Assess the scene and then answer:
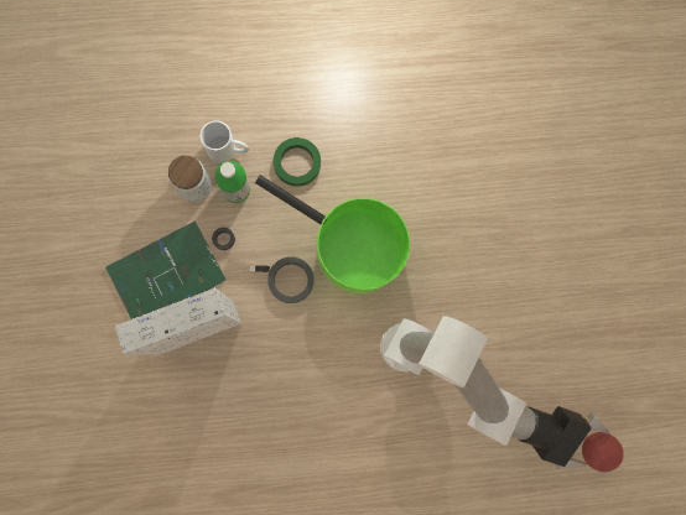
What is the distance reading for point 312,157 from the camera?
4.906 feet

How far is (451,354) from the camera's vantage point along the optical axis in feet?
3.359

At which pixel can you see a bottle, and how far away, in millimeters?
(232, 181), 1347 millimeters

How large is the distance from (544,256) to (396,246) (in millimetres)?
347

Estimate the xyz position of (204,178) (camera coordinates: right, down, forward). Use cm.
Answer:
(-30.2, -17.2, 138.5)

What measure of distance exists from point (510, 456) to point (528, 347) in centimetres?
24.5

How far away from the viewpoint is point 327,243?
147.3 centimetres

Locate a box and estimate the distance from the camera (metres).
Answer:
[178, 323], 1.133 metres

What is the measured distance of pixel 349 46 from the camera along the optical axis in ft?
5.099

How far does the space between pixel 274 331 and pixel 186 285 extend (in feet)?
0.736

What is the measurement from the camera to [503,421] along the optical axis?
4.006 feet

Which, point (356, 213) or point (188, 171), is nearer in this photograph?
point (188, 171)

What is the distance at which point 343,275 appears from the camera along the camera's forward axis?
1464 millimetres

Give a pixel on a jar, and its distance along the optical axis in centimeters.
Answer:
[190,178], 135.6 centimeters

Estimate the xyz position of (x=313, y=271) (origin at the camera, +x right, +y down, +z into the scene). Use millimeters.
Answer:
(-67, 32, 1465)

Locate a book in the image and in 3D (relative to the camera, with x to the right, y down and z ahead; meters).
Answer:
[166, 271], at (-0.401, 0.032, 1.435)

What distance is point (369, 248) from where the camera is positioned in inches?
58.16

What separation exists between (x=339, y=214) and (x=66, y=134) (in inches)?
26.43

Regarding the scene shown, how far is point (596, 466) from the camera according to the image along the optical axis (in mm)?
1319
